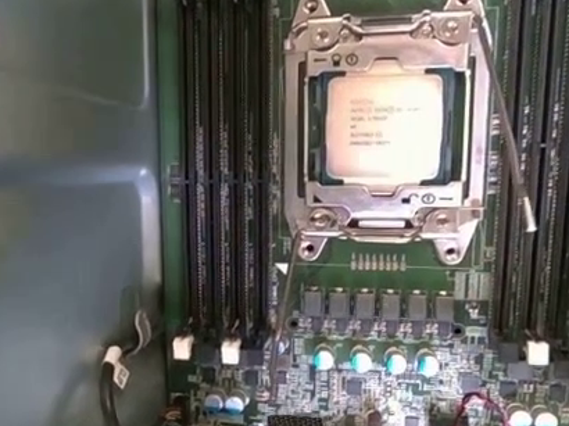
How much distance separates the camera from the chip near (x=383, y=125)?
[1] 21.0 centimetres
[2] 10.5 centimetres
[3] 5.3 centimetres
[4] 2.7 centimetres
1
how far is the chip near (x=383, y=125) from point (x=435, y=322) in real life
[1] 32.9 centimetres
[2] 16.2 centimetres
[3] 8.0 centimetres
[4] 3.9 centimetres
3
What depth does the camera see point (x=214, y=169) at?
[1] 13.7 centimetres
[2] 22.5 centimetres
2
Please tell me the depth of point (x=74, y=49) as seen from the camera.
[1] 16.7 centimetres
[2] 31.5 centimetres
1
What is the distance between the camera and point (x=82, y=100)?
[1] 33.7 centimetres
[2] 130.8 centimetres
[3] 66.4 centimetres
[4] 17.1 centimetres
4
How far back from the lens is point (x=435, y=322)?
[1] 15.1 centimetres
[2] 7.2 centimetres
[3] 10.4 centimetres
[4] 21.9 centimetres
4
